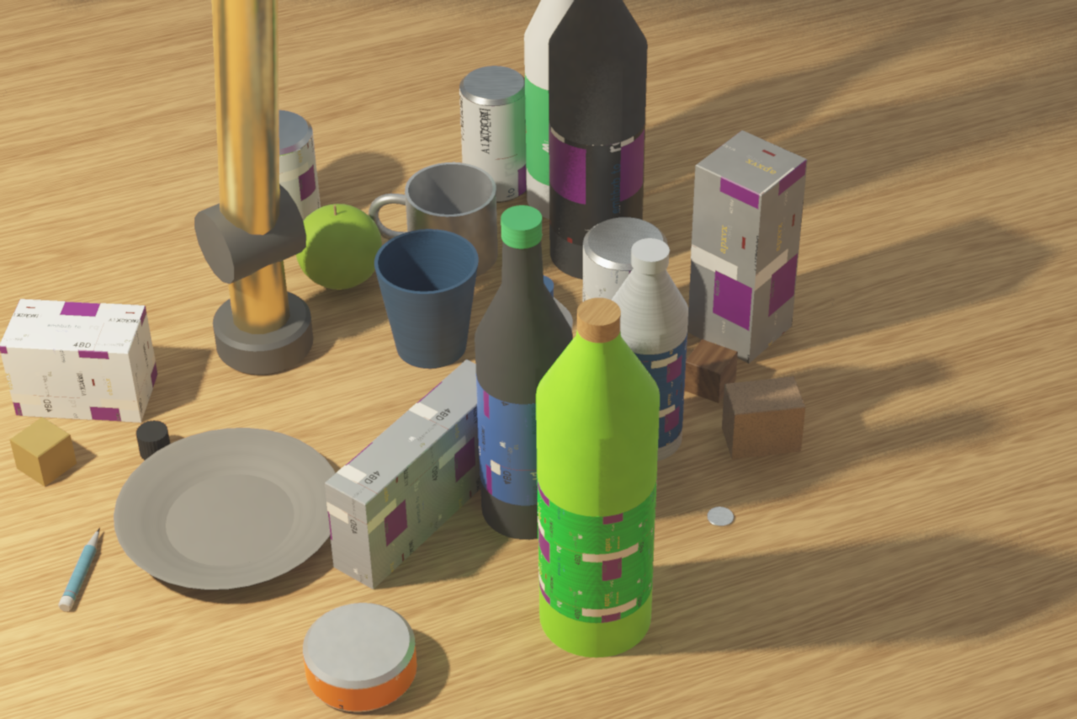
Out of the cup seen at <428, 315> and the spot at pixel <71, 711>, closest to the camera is the spot at pixel <71, 711>.
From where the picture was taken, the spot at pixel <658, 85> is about 7.1 ft away.
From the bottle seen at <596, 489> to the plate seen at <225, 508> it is 1.3 ft.
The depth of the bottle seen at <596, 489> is 4.8 ft.
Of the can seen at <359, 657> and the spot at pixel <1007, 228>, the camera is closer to the can seen at <359, 657>.
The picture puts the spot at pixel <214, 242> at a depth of 5.7 ft.
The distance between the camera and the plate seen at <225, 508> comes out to 5.6 ft.
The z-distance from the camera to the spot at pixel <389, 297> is 5.8 ft.
